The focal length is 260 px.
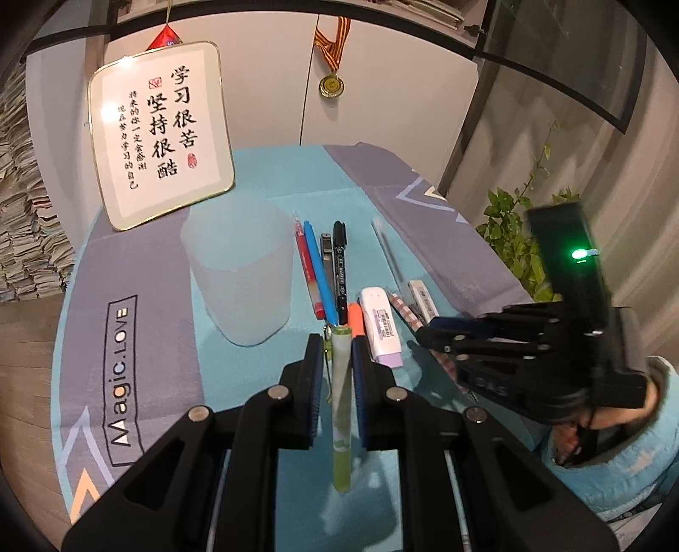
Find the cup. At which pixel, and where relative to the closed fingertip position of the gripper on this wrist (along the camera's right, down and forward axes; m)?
(240, 272), offset (-0.054, -0.037, 0.003)

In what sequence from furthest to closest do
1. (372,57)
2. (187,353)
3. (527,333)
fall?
(372,57) → (187,353) → (527,333)

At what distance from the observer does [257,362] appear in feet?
0.631

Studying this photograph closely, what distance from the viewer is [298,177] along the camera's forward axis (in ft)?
1.260

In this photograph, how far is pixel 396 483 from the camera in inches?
5.60

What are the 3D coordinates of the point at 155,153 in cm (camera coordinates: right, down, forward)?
(-23.8, -15.8, 24.4)

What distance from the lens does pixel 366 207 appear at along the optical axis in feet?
1.179

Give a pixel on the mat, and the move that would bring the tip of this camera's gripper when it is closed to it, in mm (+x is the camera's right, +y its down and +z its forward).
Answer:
(140, 263), offset (-224, -50, 97)

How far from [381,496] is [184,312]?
0.733 ft

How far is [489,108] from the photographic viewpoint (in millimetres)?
654

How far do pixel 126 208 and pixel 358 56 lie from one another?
60.9cm

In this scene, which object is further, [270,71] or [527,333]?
[270,71]

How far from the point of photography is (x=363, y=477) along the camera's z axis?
0.144 metres

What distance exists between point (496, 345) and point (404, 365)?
0.092 m

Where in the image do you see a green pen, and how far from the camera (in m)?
(342,408), 0.114 m

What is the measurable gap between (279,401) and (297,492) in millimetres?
122

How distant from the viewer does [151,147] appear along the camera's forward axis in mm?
237

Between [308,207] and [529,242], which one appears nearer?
[308,207]

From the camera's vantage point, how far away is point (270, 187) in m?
0.354

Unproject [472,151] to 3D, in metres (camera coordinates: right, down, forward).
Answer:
(0.487, -0.465, 0.796)
